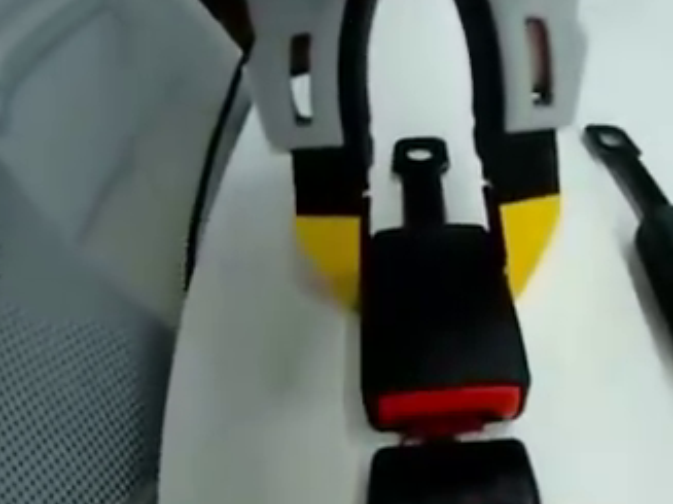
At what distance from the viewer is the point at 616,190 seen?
18.5 centimetres

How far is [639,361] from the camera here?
0.13 m

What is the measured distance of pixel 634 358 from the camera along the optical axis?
0.13m

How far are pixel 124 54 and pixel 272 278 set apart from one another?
0.18 m

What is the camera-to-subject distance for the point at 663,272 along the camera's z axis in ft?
0.45

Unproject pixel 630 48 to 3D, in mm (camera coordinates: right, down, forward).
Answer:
(240, -199, 294)

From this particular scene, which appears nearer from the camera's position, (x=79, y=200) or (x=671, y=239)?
(x=671, y=239)

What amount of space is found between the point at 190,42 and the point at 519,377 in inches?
11.50

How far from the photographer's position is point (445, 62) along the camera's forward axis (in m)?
0.29

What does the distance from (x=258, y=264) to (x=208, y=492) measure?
9.9cm

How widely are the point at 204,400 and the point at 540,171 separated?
0.14 m

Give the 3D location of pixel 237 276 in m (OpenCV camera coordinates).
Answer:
(-0.045, 0.010, 0.194)

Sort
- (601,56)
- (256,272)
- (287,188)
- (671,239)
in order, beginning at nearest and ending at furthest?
(671,239) → (256,272) → (287,188) → (601,56)

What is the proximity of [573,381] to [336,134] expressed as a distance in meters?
0.12

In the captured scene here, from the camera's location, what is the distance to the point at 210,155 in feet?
0.90

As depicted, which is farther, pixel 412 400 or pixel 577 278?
pixel 577 278

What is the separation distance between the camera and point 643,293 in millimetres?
147

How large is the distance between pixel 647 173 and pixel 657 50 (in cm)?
23.1

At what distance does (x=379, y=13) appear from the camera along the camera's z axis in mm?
381

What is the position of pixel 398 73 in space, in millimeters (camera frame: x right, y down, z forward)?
(37, -127, 288)

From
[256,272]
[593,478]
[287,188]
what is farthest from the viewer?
[287,188]

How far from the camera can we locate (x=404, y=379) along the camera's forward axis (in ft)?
0.39

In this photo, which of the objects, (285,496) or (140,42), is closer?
(285,496)
